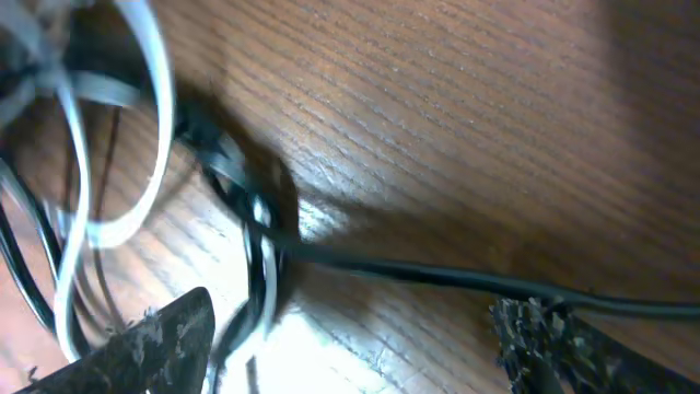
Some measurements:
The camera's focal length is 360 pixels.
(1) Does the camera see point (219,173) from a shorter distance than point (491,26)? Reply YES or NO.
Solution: NO
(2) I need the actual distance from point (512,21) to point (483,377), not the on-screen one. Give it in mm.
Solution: 96
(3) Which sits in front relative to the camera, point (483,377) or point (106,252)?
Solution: point (483,377)
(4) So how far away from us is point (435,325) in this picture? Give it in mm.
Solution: 100
